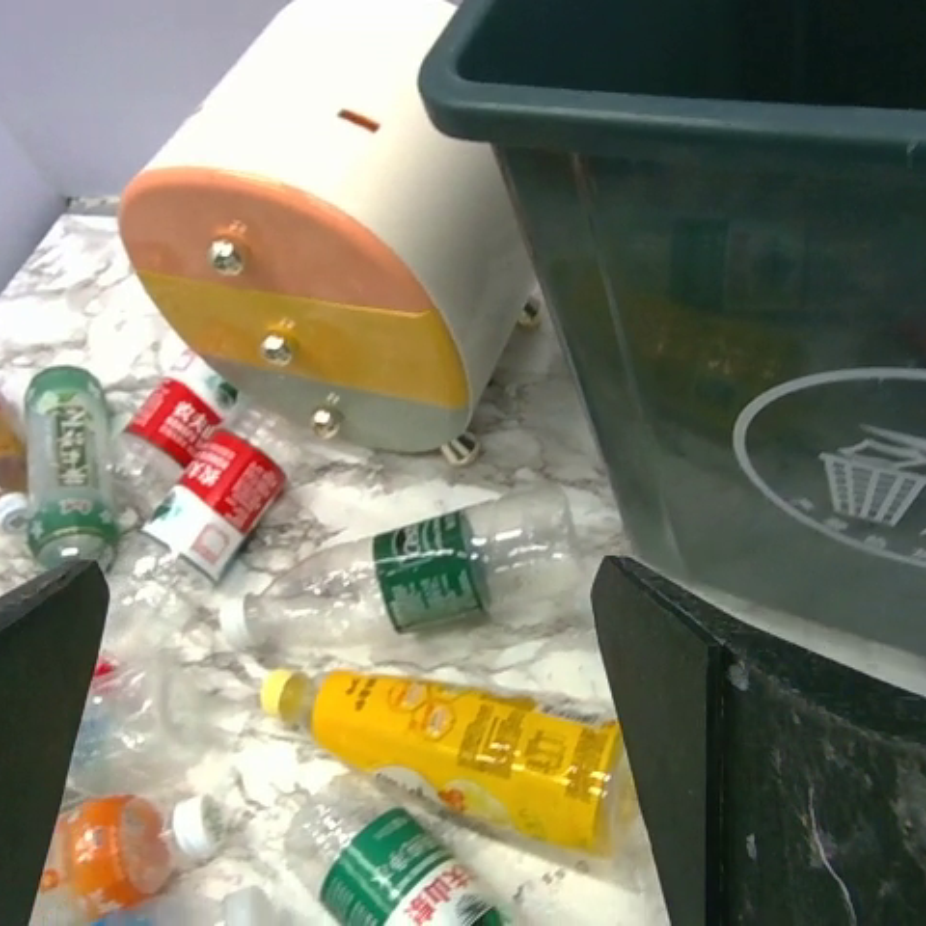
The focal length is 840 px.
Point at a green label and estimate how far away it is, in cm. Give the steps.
Location: (425, 558)
Edges: (415, 523), (440, 623)
Size in pixels = sqrt((440 - 415)^2 + (623 - 523)^2) = 103 px
True size: about 6.0 cm
Depth = focal length * true size / size in pixels = 840 * 6.0 / 103 = 48.9 cm
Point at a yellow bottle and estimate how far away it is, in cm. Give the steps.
Location: (504, 757)
Edges: (441, 804), (472, 690)
Size in pixels = sqrt((472 - 441)^2 + (804 - 690)^2) = 118 px
True size: about 5.8 cm
Depth = focal length * true size / size in pixels = 840 * 5.8 / 118 = 41.3 cm
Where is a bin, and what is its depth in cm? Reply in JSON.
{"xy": [855, 193], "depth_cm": 19.9}
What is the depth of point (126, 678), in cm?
50.1
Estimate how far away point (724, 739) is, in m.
0.095
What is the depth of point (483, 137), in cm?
23.5
